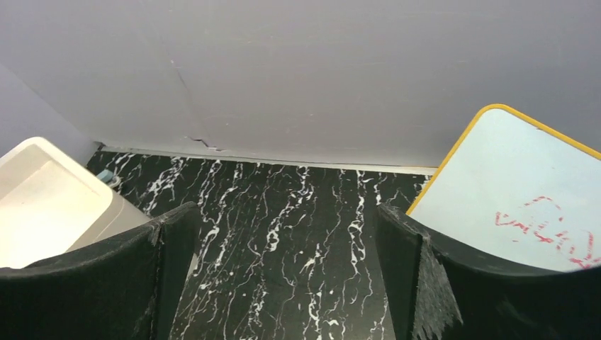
[request] Would the spot at <152, 234> be farther from the viewpoint than the spot at <535, 252>? Format: JSON
[reply] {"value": false}
[request] Say the depth of the spot at <459, 234>. (in centimetres) Format: JSON
[reply] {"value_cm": 43.8}
[request] What distance is the spot at <148, 212> from the camera at, in centimetres? Format: JSON
[reply] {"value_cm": 68.7}
[request] distance the spot at <404, 306> and the spot at <498, 42>
(in centimetres) Format: JSON
[reply] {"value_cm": 44.3}
[request] 100 cm: is the spot at <151, 207> farther than that from the camera? Format: JSON
[reply] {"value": false}
